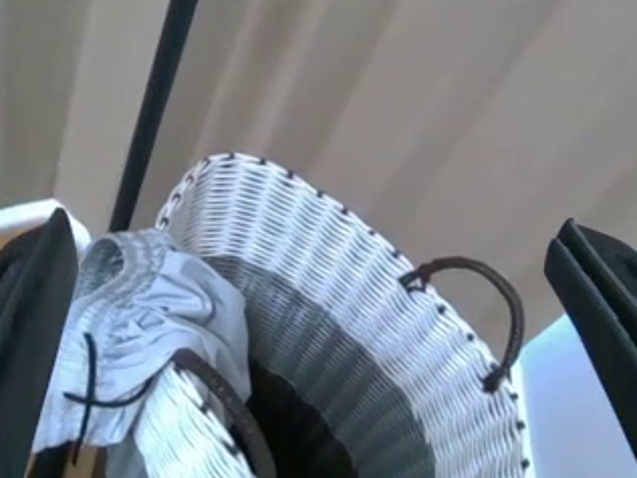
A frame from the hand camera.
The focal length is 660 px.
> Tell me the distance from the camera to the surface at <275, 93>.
Close to 91.6 cm.
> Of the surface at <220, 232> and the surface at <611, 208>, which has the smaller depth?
The surface at <220, 232> is the nearer one.
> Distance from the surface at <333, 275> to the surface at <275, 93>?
Roughly 29.3 cm.
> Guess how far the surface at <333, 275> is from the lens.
It's about 76.6 cm away.
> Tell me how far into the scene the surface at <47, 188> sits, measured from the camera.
Roughly 104.6 cm.
